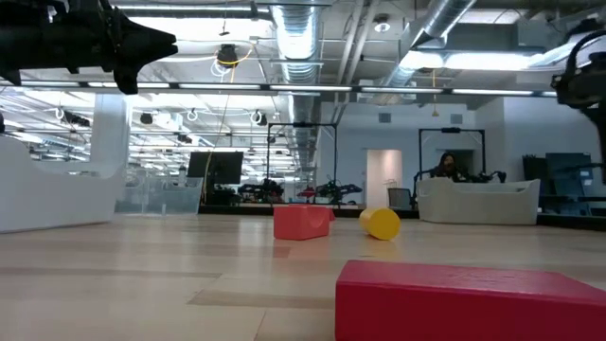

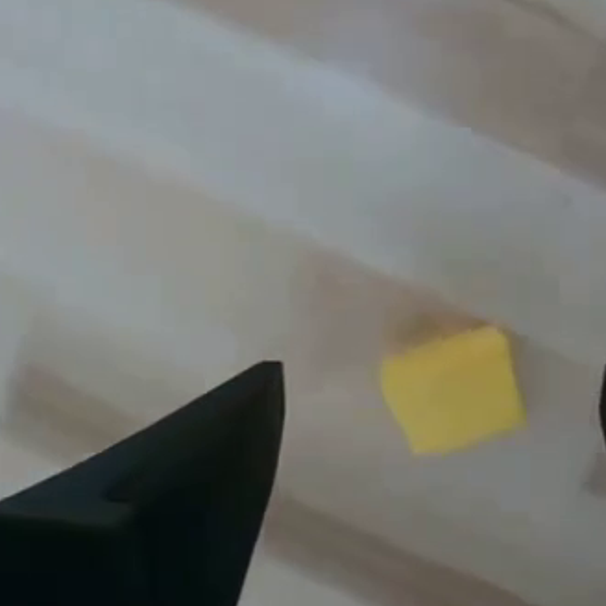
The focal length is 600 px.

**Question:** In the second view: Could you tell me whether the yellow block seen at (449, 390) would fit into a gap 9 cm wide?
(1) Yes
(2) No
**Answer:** 1

